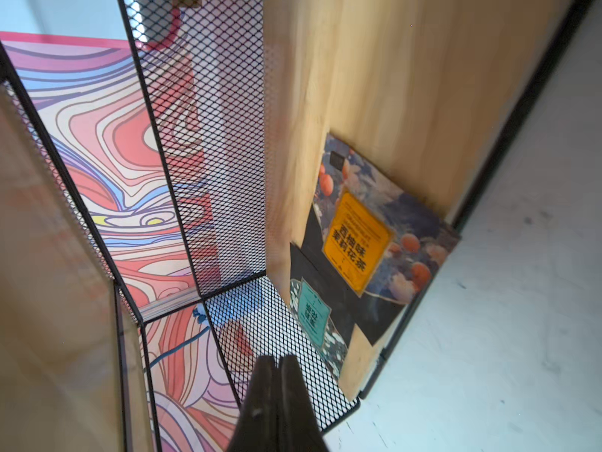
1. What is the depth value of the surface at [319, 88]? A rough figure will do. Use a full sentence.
The depth at the surface at [319, 88] is 0.15 metres.
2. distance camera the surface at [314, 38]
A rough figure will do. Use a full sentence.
The surface at [314, 38] has a depth from the camera of 0.14 metres.
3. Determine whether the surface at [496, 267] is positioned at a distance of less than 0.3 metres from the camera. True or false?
True.
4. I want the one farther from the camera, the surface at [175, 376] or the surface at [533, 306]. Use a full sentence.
Of the surface at [175, 376] and the surface at [533, 306], the one farther from the camera is the surface at [175, 376].
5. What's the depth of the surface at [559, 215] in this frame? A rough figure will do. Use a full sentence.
Along the camera's viewing axis, the surface at [559, 215] is 0.09 metres out.
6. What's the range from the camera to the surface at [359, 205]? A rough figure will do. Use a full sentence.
The picture puts the surface at [359, 205] at a depth of 0.14 metres.
